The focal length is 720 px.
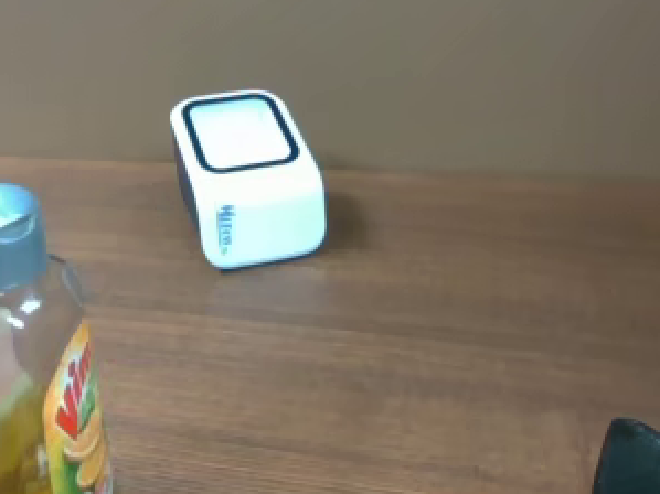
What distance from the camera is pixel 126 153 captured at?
2.140ft

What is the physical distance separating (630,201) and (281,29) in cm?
30.6

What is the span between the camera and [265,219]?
480 mm

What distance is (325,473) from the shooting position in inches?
13.45

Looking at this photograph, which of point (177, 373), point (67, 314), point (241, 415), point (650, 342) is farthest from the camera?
point (650, 342)

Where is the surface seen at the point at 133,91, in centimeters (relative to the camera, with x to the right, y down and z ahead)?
(-17.6, -13.9, 61.8)

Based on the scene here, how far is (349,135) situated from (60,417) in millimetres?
426

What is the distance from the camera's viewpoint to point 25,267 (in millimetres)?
216

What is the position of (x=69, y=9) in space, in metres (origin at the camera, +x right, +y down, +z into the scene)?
(-0.225, -0.205, 0.584)

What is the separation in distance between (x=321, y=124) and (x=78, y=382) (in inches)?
16.33

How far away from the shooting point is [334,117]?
61.2 cm

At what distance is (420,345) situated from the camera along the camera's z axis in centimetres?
42.5

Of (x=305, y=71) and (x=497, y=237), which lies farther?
(x=305, y=71)

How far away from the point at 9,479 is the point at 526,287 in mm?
337

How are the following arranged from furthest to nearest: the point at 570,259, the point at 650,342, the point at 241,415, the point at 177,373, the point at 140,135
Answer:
the point at 140,135
the point at 570,259
the point at 650,342
the point at 177,373
the point at 241,415

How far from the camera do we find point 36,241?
21.7 cm

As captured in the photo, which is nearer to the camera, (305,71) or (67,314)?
(67,314)

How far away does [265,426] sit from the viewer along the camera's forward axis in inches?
14.40

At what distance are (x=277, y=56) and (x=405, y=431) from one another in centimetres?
34.3

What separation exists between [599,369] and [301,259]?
0.200m

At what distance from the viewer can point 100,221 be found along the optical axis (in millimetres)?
552

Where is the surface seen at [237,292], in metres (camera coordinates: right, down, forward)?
(-0.062, 0.029, 0.471)

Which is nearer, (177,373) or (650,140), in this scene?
(177,373)
